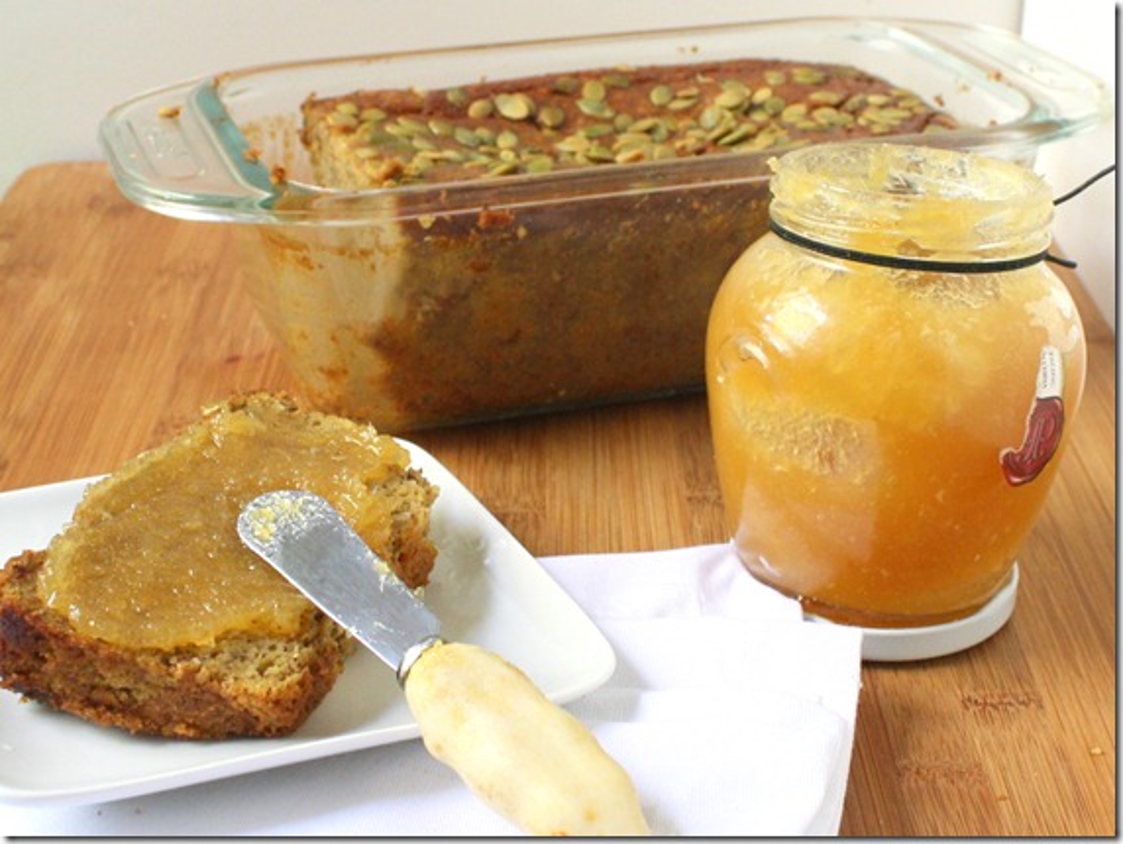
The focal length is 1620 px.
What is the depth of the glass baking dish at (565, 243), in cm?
50.7
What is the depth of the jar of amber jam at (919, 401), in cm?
40.0
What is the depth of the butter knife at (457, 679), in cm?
33.6
